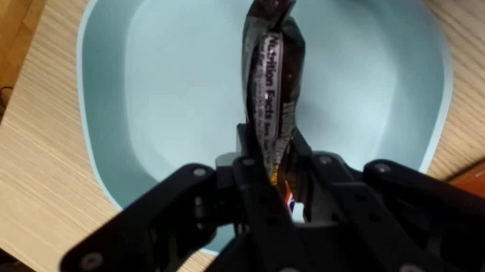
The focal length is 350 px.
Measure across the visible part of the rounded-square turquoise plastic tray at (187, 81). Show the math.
True span ≈ 18.3 cm
Opposite edges: (79, 87), (447, 43)
Span in pixels = √((447 - 79)² + (87 - 43)²) = 371 px
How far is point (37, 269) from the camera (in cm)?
34.9
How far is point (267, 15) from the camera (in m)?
0.141
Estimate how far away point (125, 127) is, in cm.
23.7
